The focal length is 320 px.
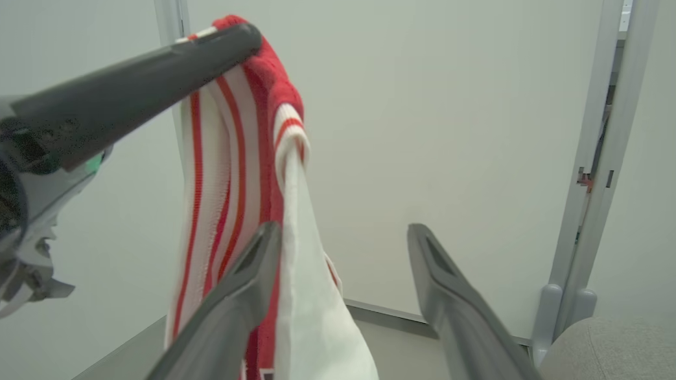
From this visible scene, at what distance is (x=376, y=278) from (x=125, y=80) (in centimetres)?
83.3

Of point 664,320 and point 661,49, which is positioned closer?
point 664,320

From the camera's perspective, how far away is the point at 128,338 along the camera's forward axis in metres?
0.75

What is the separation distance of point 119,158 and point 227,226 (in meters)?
0.73

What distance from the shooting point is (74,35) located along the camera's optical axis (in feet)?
2.12

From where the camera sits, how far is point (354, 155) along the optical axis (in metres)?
0.81

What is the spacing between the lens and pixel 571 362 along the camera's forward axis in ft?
1.32

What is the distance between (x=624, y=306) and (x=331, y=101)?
2.597 ft

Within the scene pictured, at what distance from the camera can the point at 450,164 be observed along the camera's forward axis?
2.379 ft

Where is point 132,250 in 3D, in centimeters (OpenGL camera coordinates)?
(-50.4, -14.8, -75.3)

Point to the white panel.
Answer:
(306,336)

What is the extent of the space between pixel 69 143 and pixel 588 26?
77.4 centimetres

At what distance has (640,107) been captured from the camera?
57.5 centimetres

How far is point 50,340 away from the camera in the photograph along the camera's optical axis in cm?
60.6

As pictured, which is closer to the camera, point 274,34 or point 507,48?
point 507,48

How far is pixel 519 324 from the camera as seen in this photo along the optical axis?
0.74 m

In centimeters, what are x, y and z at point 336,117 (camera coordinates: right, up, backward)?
(-0.6, 18.0, -79.9)

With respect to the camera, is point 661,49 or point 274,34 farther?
point 274,34
